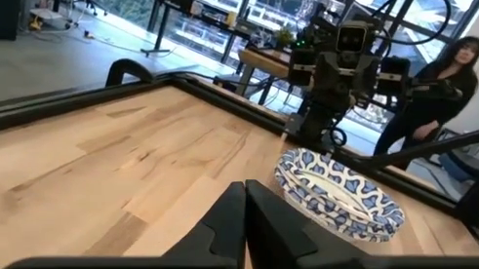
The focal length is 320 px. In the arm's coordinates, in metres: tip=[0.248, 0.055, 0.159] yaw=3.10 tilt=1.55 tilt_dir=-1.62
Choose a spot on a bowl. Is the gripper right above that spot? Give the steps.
Bowl: at (329, 208)
Where the gripper would land: below the image
Offset right in the image ≈ 0.174 m
Offset up in the image ≈ 0.228 m
Image right, in the arm's axes = (cos(yaw), sin(yaw)) = (cos(3.10), sin(3.10)) = (-0.999, 0.042)
Image up, in the arm's axes = (-sin(yaw), cos(yaw)) = (-0.042, -0.999)
Move = offset right × image right + offset up × image up = 0.174 × (-0.999, 0.042) + 0.228 × (-0.042, -0.999) = (-0.183, -0.220) m
Goal = tip + move = (0.248, 0.055) + (-0.183, -0.220) = (0.065, -0.165) m
Length of the move = √((-0.183)² + (-0.220)²) = 0.286 m
Lined up (within 0.02 m)? 0.286 ≥ 0.02, so no
